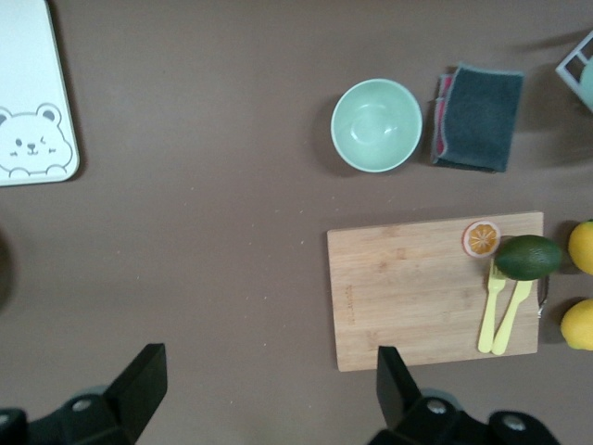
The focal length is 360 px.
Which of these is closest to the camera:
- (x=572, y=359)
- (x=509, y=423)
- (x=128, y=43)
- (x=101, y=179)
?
(x=509, y=423)

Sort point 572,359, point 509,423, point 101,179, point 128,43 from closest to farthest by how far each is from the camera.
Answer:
point 509,423
point 128,43
point 101,179
point 572,359

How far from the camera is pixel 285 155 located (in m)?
0.534

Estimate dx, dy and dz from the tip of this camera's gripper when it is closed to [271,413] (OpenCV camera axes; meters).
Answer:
(-0.037, 0.268, 0.455)

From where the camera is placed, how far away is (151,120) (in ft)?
1.718

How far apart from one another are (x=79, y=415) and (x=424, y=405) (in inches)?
3.91

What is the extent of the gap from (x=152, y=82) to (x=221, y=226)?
0.232m

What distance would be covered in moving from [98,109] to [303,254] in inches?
14.64

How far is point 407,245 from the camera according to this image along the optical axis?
545 millimetres

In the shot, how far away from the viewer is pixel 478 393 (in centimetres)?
61.1

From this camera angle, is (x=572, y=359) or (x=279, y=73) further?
(x=572, y=359)

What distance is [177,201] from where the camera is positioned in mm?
548

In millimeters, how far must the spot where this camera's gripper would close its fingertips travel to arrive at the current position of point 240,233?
404

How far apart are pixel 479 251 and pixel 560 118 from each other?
22.7cm

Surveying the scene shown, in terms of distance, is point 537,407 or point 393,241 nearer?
point 393,241

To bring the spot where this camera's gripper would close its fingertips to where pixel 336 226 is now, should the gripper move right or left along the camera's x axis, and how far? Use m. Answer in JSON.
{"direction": "right", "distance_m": 0.069}

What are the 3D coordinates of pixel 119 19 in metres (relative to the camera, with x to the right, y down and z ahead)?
(-0.251, -0.287, 0.497)

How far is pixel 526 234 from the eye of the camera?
1.779 ft

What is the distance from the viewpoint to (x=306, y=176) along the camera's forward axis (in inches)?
21.28

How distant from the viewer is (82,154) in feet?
1.750

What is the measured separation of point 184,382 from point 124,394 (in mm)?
556

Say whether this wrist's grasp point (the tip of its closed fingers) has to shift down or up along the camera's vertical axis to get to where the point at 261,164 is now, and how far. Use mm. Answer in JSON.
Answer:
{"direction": "up", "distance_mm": 149}

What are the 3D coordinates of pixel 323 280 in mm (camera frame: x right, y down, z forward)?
(40, 90, 571)

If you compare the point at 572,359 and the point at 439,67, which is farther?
the point at 572,359

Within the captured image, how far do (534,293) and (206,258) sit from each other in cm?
52.1

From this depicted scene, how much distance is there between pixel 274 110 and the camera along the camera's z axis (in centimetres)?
52.2

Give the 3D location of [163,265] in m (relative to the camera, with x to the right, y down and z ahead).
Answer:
(-0.214, 0.066, 0.568)
